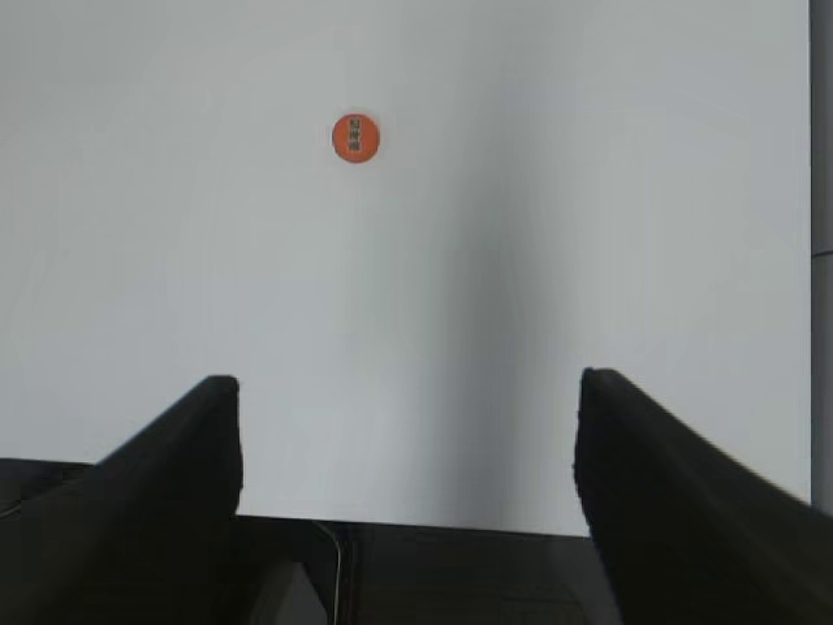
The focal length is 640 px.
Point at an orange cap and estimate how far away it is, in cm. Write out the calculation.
Pixel: (357, 130)
Opposite edges: (355, 113), (355, 163)
Size in the image = 163 - 113 = 50 px
Actual size ≈ 3.2 cm
Distance from the camera = focal length × actual size / size in the image = 640 × 3.2 / 50 = 41.0 cm
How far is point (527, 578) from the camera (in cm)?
108.5
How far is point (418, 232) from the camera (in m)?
0.412
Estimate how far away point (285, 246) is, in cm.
40.9
